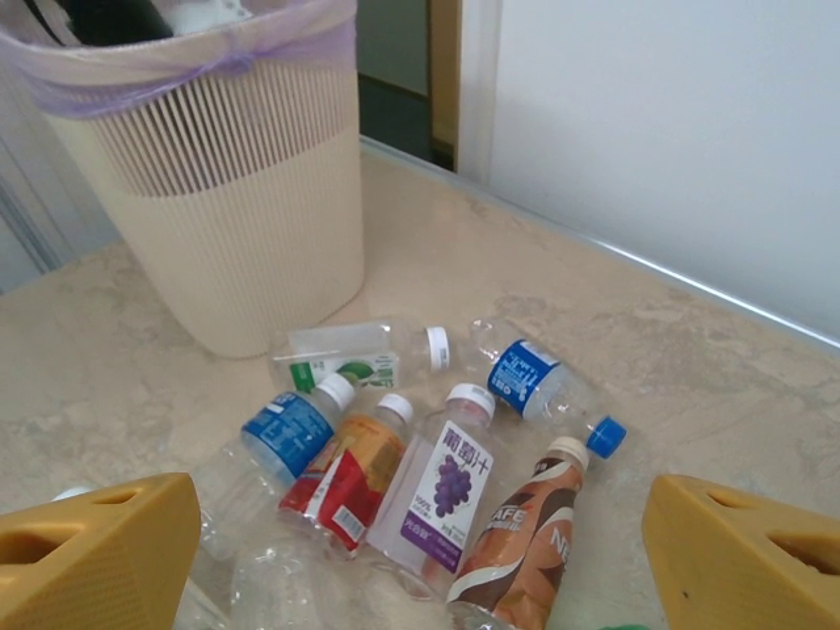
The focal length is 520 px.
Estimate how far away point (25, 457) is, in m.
0.449
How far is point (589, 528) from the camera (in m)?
0.391
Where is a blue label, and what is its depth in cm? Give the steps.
Position in the image: (523, 366)
Endpoints: (502, 397), (537, 349)
Span in the image = √((537 - 502)² + (397 - 349)²) = 59 px
Real span ≈ 5.0 cm
Distance = focal length × real span / span in the image = 520 × 5.0 / 59 = 44.1 cm
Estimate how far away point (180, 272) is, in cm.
43.8
